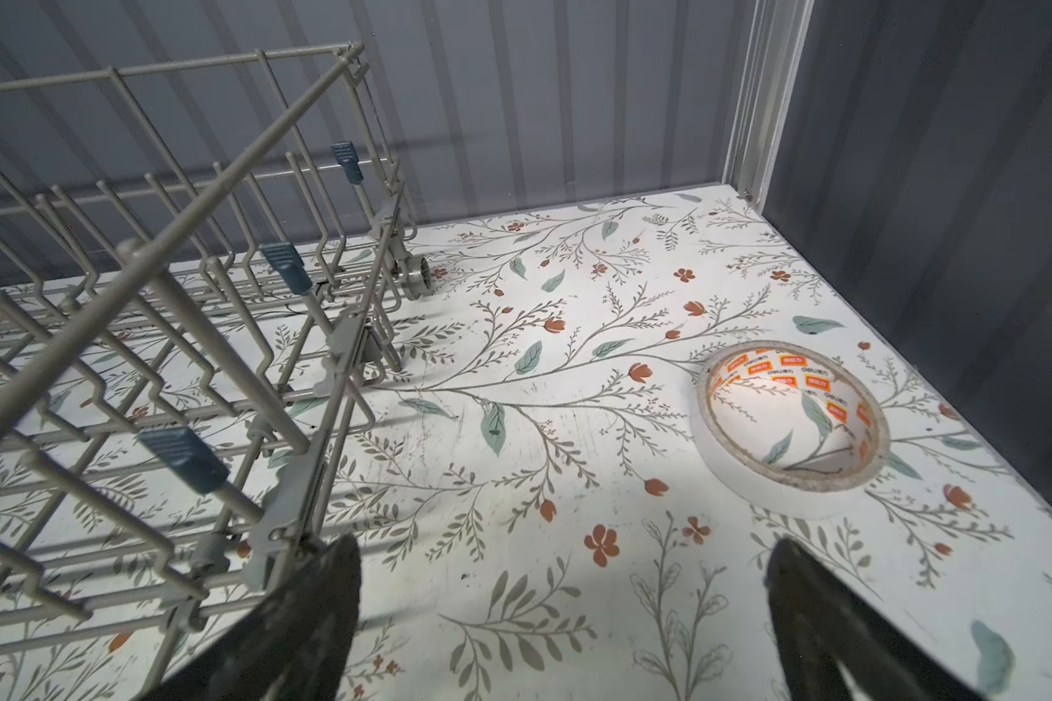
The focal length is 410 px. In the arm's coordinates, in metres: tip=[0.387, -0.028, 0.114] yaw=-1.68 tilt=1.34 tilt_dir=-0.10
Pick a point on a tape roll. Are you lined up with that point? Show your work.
Tape roll: at (791, 432)
Where the gripper would land, going straight down: (575, 680)
Offset right in the image ≈ 0.125 m
Offset up in the image ≈ 0.099 m
Image right, in the arm's axes = (cos(yaw), sin(yaw)) = (cos(-1.68), sin(-1.68)) = (-0.109, -0.994)
Image up, in the arm's axes = (-sin(yaw), cos(yaw)) = (0.994, -0.109)
Move = offset right × image right + offset up × image up = 0.125 × (-0.109, -0.994) + 0.099 × (0.994, -0.109) = (0.085, -0.135) m
Goal = tip + move = (0.387, -0.028) + (0.085, -0.135) = (0.472, -0.163) m
Distance to move = √(0.085² + (-0.135)²) = 0.160 m
Lined up (within 0.02 m)? 0.160 ≥ 0.02, so no
